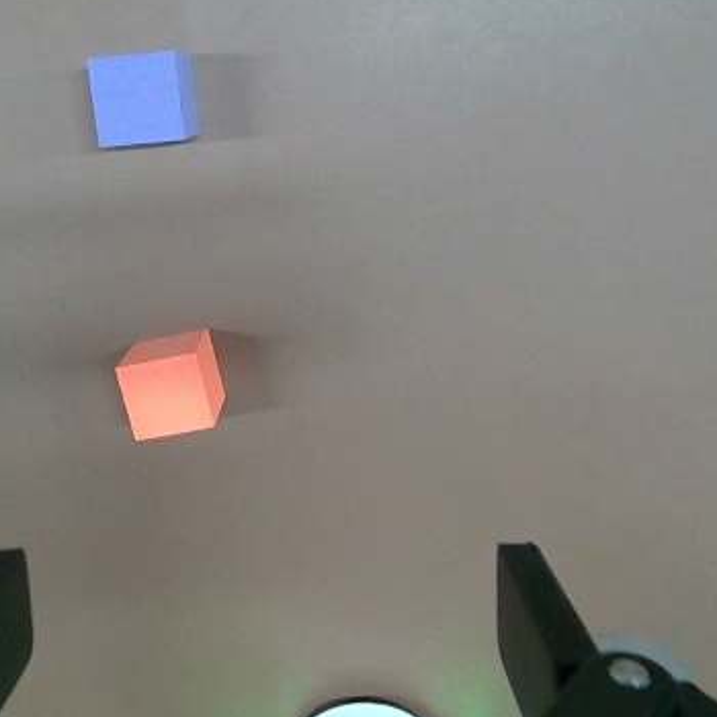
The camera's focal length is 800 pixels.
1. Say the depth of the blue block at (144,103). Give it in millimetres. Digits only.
533
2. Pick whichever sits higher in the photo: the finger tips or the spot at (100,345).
the spot at (100,345)
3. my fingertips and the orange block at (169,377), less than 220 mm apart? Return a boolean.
false
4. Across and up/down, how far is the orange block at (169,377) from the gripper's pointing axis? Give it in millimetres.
left 94, down 69
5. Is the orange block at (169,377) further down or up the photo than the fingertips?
up
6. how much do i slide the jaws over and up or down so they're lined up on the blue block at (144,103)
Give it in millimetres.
left 101, up 128
